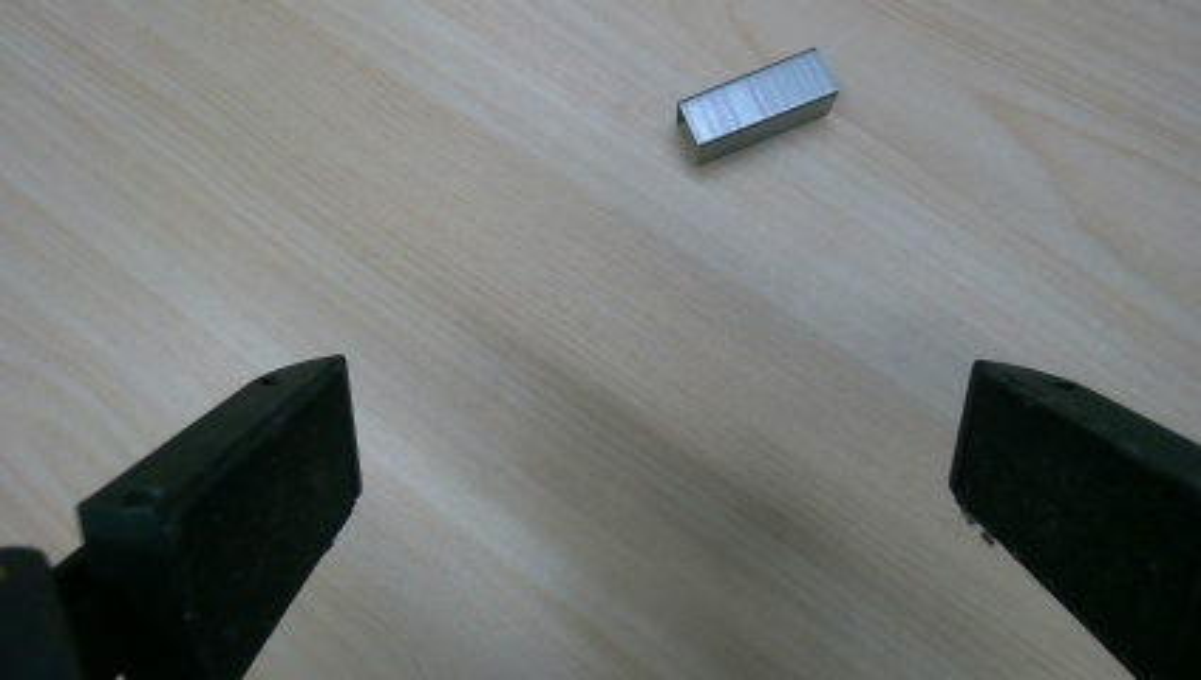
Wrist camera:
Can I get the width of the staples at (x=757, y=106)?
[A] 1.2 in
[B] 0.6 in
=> [B] 0.6 in
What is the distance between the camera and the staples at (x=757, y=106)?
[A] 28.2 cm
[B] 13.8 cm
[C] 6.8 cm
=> [B] 13.8 cm
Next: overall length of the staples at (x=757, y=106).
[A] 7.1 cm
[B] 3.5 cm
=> [B] 3.5 cm
